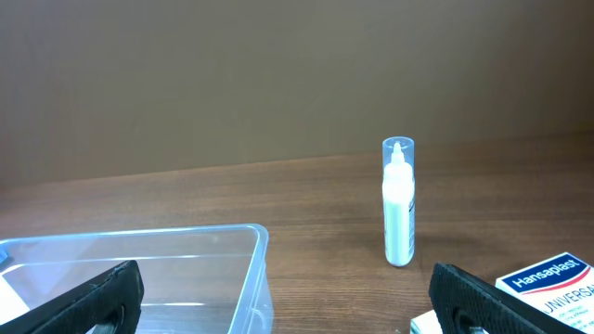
the container seen at (200,263) left-right relation to gripper - Left
the container seen at (200,263) approach depth from the gripper tips - 6.4 in
